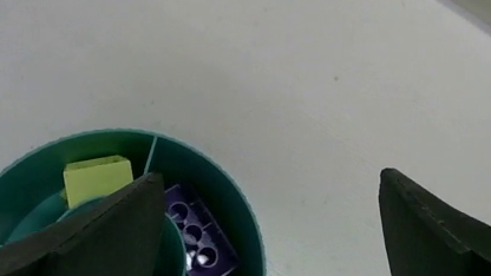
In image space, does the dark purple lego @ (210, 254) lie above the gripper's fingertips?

No.

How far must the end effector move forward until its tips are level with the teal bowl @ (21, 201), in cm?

Estimated 5.2 centimeters.

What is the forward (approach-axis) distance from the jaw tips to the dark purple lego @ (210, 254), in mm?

Approximately 39 millimeters.

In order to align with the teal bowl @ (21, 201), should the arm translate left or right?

Going by the photo, left.

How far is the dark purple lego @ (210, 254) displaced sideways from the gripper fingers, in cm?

Something like 4.2 centimeters left.

